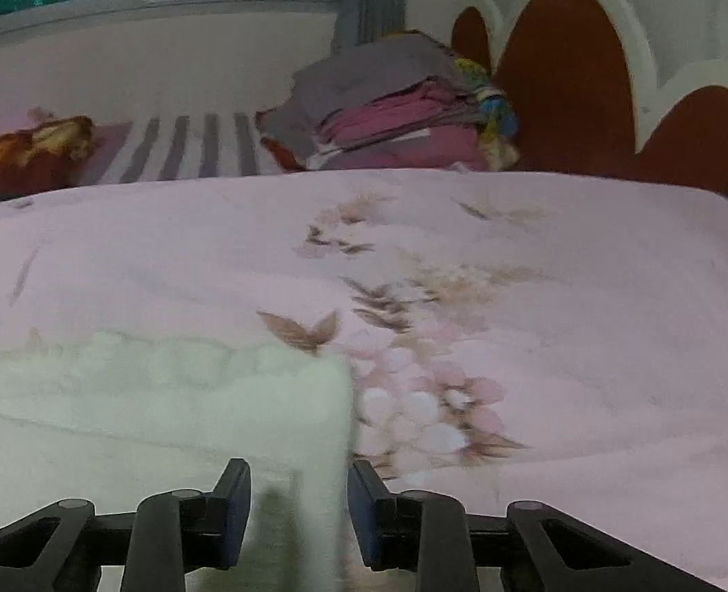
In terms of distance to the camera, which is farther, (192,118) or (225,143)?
(192,118)

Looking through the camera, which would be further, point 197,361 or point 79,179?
point 79,179

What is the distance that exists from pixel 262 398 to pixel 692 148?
0.925 metres

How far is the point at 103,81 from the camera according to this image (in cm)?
147.3

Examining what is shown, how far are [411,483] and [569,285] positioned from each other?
225mm

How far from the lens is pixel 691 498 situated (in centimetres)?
20.5

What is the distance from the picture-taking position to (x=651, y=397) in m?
0.267

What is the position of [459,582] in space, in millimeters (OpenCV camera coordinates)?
(15, 41, 64)

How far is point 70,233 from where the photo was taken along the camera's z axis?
1.139 ft

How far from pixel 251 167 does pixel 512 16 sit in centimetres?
88.7

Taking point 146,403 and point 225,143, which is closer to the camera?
point 146,403

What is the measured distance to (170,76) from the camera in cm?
154.3

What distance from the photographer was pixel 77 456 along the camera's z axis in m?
0.186

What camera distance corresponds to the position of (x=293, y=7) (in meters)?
1.547

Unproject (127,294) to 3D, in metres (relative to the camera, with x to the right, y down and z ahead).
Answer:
(-0.148, -0.003, 0.293)

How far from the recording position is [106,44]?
4.649 feet

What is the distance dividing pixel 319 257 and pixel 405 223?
91mm

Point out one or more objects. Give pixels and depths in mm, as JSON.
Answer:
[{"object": "pink floral bedspread", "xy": [574, 300], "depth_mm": 342}, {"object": "bedsheet", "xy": [539, 300], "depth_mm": 335}, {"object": "folded cream garment", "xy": [59, 423], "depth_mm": 199}]
